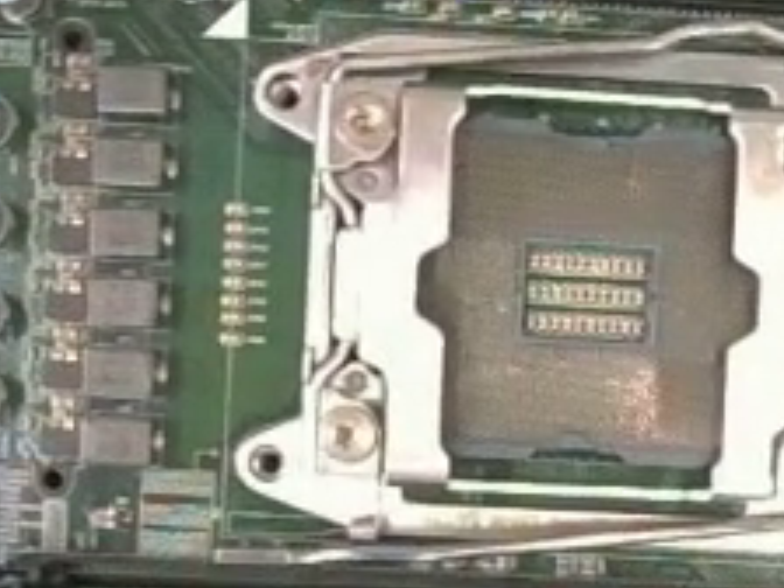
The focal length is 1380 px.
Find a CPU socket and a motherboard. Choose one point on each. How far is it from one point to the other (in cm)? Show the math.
CPU socket: pixel (586, 253), depth ~ 20.9 cm
Motherboard: pixel (428, 264), depth ~ 20.7 cm
Gap in the image plane ~ 2.4 cm
Depth gap = 20.9 - 20.7 = 0.2 cm
Distance = sqrt(gap in the image plane**2 + depth gap**2) = sqrt(2.4**2 + 0.2**2) = 2.4 cm
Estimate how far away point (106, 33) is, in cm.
20.8
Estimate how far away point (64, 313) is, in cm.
20.8
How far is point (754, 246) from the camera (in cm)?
20.8
